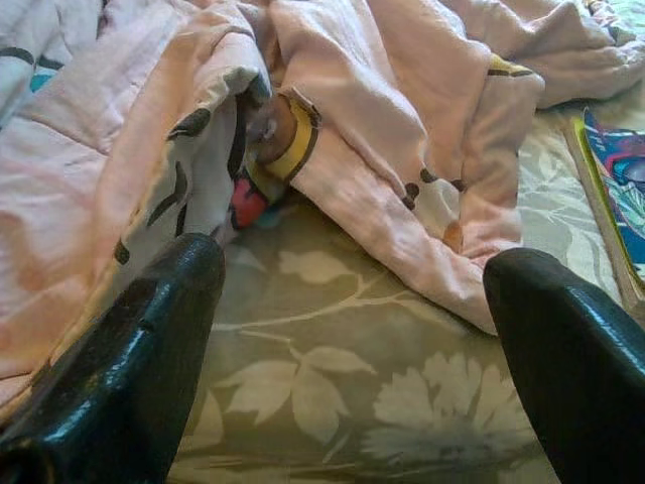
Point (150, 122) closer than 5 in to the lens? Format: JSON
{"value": false}
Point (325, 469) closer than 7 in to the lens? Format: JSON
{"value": false}
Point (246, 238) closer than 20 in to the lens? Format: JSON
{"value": true}
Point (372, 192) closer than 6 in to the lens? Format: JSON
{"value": false}
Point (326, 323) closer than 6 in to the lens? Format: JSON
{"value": false}
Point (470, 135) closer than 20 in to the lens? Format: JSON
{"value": true}
